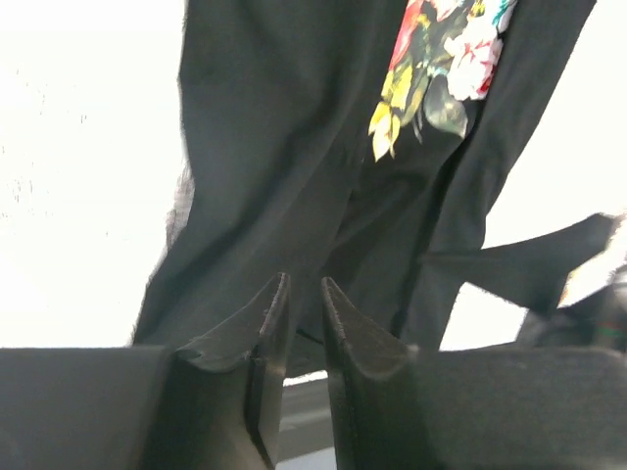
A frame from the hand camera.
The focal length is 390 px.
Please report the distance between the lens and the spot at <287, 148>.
22.9 centimeters
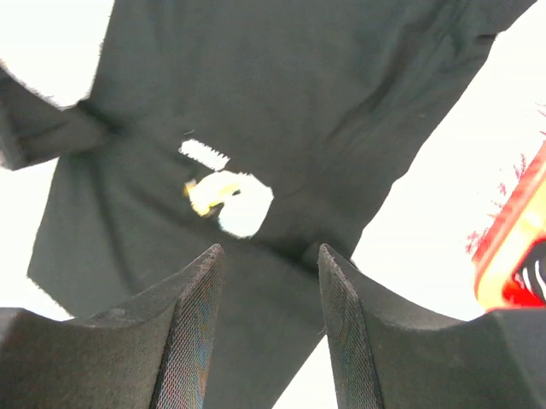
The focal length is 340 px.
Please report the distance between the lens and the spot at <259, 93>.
29.7 centimeters
